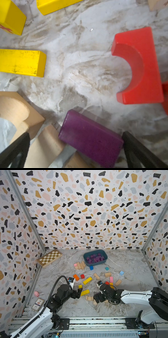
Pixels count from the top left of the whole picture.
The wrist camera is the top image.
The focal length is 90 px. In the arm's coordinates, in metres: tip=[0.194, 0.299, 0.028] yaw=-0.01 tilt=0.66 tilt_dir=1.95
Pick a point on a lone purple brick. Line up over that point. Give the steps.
Lone purple brick: pixel (90, 139)
Spot straight below the gripper: (76, 137)
Gap right in the image ≈ 0.014 m
Gap up in the image ≈ -0.001 m
Image right, in the arm's axes = (cos(yaw), sin(yaw)) = (cos(-0.01), sin(-0.01)) = (1.000, -0.010)
Image up, in the arm's axes = (-sin(yaw), cos(yaw)) = (0.010, 1.000)
Move = gap right × image right + gap up × image up = 0.014 × (1.000, -0.010) + (-0.001) × (0.010, 1.000) = (0.014, -0.001) m
Goal = tip + move = (0.194, 0.299) + (0.014, -0.001) = (0.208, 0.298) m
Length of the move = √(0.014² + (-0.001)²) = 0.014 m
Lined up to begin with (within 0.02 m)? 0.014 < 0.02, so yes
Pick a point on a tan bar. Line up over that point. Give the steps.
Tan bar: pixel (45, 146)
Spot straight below the gripper: (76, 137)
Gap right in the image ≈ -0.035 m
Gap up in the image ≈ -0.012 m
Image right, in the arm's axes = (cos(yaw), sin(yaw)) = (cos(-0.01), sin(-0.01)) = (1.000, -0.010)
Image up, in the arm's axes = (-sin(yaw), cos(yaw)) = (0.010, 1.000)
Move = gap right × image right + gap up × image up = -0.035 × (1.000, -0.010) + (-0.012) × (0.010, 1.000) = (-0.035, -0.012) m
Goal = tip + move = (0.194, 0.299) + (-0.035, -0.012) = (0.159, 0.287) m
Length of the move = √((-0.035)² + (-0.012)²) = 0.037 m
Lined up to begin with (within 0.02 m)? 0.037 ≥ 0.02, so no
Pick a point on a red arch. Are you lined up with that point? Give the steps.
Red arch: pixel (144, 65)
Spot straight below the gripper: (76, 137)
Gap right in the image ≈ 0.058 m
Gap up in the image ≈ 0.061 m
Image right, in the arm's axes = (cos(yaw), sin(yaw)) = (cos(-0.01), sin(-0.01)) = (1.000, -0.010)
Image up, in the arm's axes = (-sin(yaw), cos(yaw)) = (0.010, 1.000)
Move = gap right × image right + gap up × image up = 0.058 × (1.000, -0.010) + 0.061 × (0.010, 1.000) = (0.059, 0.060) m
Goal = tip + move = (0.194, 0.299) + (0.059, 0.060) = (0.253, 0.359) m
Length of the move = √(0.059² + 0.060²) = 0.084 m
Lined up (within 0.02 m)? 0.084 ≥ 0.02, so no
